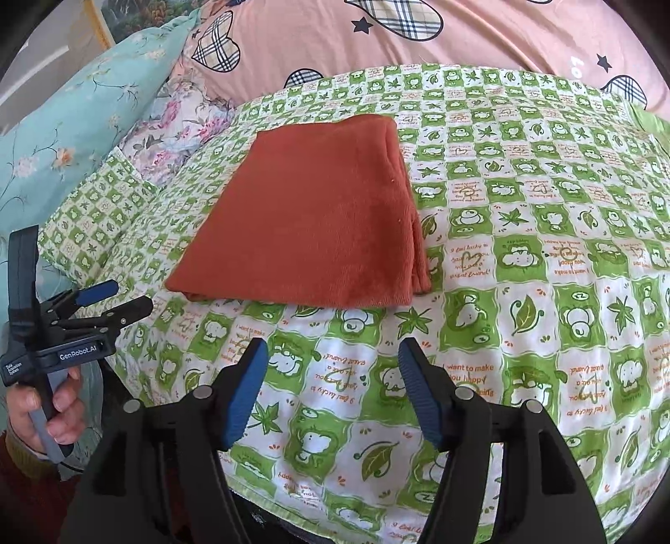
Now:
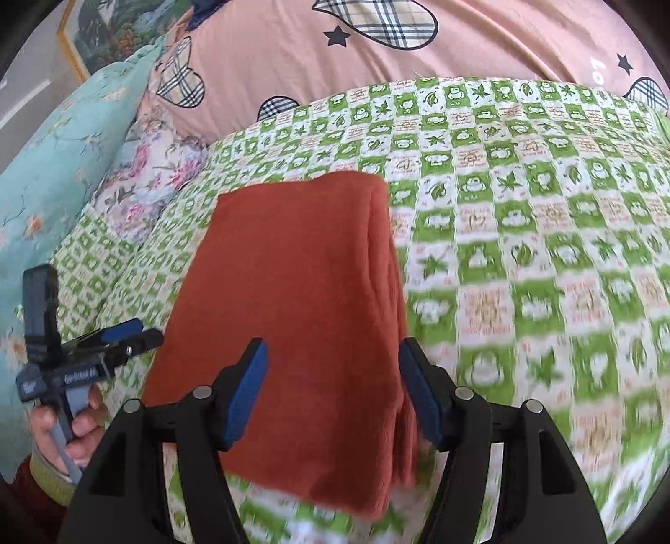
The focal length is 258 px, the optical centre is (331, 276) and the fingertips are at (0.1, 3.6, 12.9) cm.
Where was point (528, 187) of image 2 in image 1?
[501, 134]
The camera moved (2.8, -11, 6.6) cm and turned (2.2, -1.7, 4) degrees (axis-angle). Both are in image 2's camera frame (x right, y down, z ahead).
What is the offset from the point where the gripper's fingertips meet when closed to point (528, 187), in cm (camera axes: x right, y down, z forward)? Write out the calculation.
Same point in image 1: (501, 134)
Lens distortion: too large to triangulate
Depth ≈ 19.3 cm
Right of the camera ≈ 19.9 cm
Down from the camera ≈ -9.0 cm
Offset = (right, down, depth) - fingertips = (19.9, -9.0, 19.3) - (0.1, 3.6, 12.9) = (19.8, -12.6, 6.4) cm
Between the fingers? no
